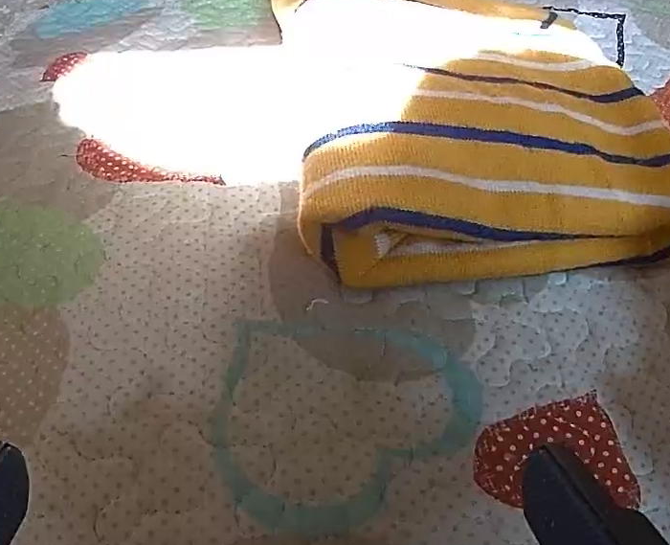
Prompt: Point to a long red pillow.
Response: I'd need a view that shows the long red pillow, and this one doesn't.

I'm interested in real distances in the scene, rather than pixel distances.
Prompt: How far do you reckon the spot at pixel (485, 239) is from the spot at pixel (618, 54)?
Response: Around 301mm, point to point.

